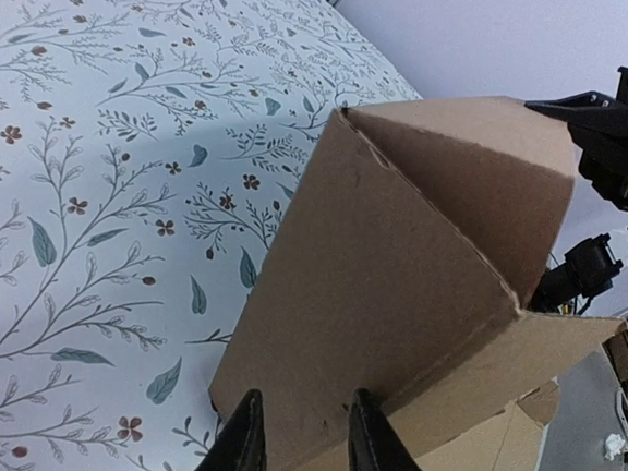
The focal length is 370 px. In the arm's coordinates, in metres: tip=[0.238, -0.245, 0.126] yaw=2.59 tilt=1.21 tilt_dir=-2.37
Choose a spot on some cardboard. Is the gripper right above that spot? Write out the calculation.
Cardboard: pixel (403, 266)
Spot straight below the gripper: (183, 433)
Error right in the image ~ 0.001 m
Error up in the image ~ 0.027 m
Image right, in the arm's axes = (cos(yaw), sin(yaw)) = (cos(2.59), sin(2.59)) = (-0.852, 0.524)
Image up, in the arm's axes = (-sin(yaw), cos(yaw)) = (-0.524, -0.852)
Move = error right * image right + error up * image up = 0.001 * (-0.852, 0.524) + 0.027 * (-0.524, -0.852) = (-0.015, -0.022) m
Target = tip + move = (0.238, -0.245) + (-0.015, -0.022) = (0.223, -0.267) m
Length of the move = sqrt((-0.015)**2 + (-0.022)**2) = 0.027 m
Lined up (within 0.02 m)? 0.027 >= 0.02, so no
